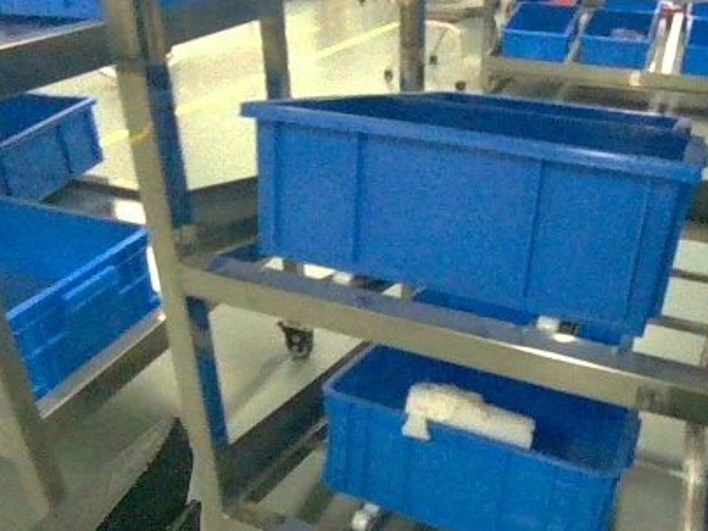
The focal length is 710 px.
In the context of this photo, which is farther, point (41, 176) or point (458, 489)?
point (41, 176)

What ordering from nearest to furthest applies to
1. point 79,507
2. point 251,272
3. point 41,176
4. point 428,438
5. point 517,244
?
point 79,507, point 517,244, point 251,272, point 428,438, point 41,176

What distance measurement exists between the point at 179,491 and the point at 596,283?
2.023ft

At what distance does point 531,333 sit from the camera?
0.675 metres

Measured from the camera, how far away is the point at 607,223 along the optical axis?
63.4 cm

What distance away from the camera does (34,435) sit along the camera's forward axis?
1040 mm

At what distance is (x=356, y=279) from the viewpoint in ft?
2.640

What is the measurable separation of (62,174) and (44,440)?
0.959m

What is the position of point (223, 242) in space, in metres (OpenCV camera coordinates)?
(-0.155, -0.027, 0.878)

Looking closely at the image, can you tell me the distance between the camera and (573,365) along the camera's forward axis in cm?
63.4

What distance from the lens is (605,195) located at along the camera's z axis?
0.626 metres

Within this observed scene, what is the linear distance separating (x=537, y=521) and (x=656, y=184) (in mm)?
506

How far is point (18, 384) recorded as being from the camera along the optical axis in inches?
39.62

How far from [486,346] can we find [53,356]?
716 mm

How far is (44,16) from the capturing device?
109.2cm

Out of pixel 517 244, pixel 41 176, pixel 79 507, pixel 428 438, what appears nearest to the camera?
pixel 79 507

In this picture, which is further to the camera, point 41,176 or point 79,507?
point 41,176

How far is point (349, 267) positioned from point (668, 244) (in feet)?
1.093

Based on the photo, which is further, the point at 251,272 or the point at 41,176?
the point at 41,176

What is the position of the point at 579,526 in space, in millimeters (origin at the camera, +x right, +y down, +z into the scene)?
(287, 335, 873)

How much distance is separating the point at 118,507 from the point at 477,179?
0.626 metres

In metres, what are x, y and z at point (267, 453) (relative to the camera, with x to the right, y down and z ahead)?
(-0.136, 0.300, 1.144)

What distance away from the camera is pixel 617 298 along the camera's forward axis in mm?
651
